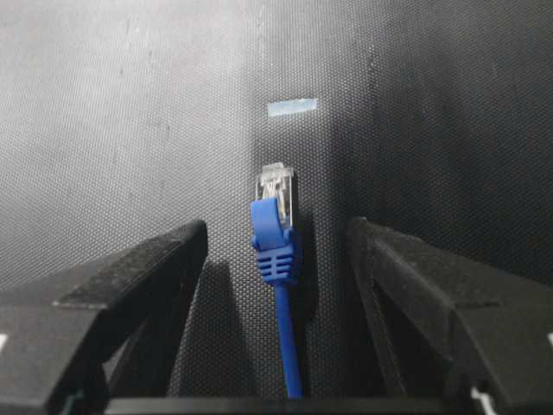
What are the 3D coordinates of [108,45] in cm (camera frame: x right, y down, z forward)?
(-5.7, -5.9, 19.5)

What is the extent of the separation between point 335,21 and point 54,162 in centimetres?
10.1

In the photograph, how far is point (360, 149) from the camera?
0.535 feet

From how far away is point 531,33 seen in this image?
0.560ft

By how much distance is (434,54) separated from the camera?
172 millimetres

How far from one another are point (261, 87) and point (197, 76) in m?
0.022

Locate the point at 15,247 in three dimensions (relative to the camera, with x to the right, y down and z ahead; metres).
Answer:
(-0.077, 0.010, 0.167)

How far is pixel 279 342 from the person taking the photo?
14.4 cm

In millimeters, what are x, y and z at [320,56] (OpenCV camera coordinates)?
(15, -51, 179)

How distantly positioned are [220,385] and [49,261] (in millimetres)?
66

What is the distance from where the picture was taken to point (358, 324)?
16.1 centimetres

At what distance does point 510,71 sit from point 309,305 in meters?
0.092

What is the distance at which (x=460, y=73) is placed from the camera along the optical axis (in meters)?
0.168

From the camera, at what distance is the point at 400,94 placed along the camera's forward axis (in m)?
0.168

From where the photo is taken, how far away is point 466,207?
151mm

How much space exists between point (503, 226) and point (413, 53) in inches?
2.43

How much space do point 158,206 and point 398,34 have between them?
0.303ft

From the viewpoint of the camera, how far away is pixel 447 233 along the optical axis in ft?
0.490
